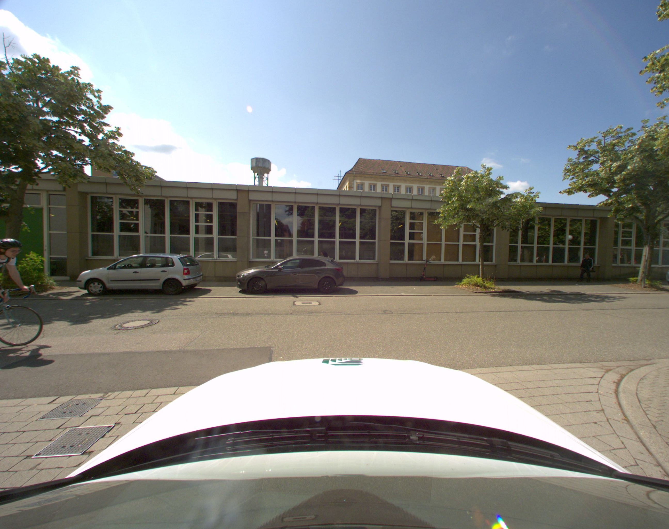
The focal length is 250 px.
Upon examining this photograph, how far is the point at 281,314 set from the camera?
641 cm

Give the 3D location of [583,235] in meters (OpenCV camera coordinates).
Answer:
(16.19, -1.80, 16.57)

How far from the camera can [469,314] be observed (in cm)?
670

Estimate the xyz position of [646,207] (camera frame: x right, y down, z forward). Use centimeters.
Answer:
(1488, -263, 1210)

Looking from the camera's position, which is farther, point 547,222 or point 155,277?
point 547,222

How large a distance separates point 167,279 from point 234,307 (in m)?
3.90

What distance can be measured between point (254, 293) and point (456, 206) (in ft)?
30.7

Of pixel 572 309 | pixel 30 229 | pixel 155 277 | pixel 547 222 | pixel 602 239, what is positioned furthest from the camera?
pixel 547 222

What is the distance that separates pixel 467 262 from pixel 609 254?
387 inches

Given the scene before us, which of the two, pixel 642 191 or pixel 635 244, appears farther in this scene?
pixel 635 244

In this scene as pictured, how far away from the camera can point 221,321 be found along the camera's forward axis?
18.7 feet

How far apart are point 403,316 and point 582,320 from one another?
460cm

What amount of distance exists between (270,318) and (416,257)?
11.2 metres

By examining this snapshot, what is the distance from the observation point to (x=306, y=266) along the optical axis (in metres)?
9.96

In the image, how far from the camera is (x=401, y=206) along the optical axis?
46.4 feet

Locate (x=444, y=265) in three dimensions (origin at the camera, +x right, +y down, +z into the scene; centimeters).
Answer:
(633, 12, 1505)

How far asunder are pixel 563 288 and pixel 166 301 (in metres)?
17.2

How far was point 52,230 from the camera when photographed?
12.2 meters

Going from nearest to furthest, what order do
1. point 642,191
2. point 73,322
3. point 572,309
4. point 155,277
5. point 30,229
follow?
1. point 73,322
2. point 572,309
3. point 155,277
4. point 30,229
5. point 642,191

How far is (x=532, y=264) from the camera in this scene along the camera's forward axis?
1586 cm

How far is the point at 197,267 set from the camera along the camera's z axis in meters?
9.83

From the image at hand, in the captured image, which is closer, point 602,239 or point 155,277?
point 155,277

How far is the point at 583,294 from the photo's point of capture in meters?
11.0
